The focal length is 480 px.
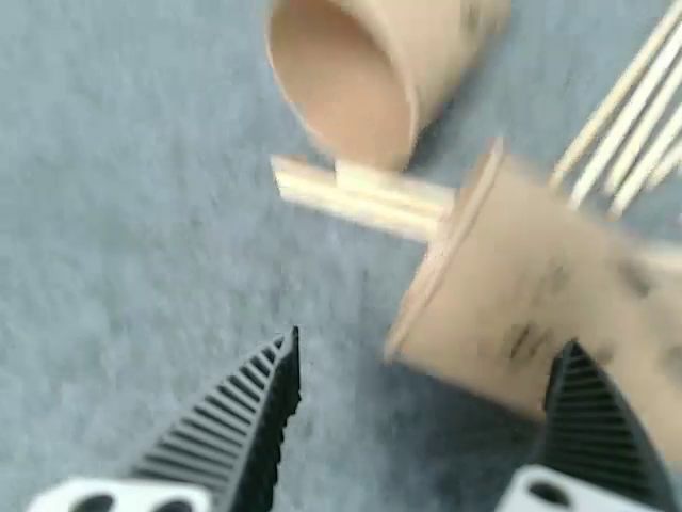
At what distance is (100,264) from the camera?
0.624 ft

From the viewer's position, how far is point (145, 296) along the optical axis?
18.5 centimetres

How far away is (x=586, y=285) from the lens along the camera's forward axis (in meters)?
0.109

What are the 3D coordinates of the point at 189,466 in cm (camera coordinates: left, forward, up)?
(2.5, 8.1, -3.5)

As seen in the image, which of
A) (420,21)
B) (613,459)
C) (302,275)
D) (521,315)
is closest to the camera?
(613,459)

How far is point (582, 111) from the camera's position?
7.74 inches

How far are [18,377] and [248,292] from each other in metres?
0.090

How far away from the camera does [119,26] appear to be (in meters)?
0.228

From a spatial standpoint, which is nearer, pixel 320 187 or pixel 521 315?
pixel 521 315

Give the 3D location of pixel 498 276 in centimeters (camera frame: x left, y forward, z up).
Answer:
(-3.6, 11.0, -0.5)

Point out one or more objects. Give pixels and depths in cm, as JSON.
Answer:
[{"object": "cup", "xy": [533, 287], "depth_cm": 10.9}]

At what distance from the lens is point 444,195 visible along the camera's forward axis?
0.189 m

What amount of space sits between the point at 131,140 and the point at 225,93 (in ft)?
0.147

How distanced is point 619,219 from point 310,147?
0.399ft

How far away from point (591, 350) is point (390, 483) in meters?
0.082

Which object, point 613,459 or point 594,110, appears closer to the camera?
point 613,459

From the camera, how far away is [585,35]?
209 mm

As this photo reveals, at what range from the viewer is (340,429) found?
164 millimetres
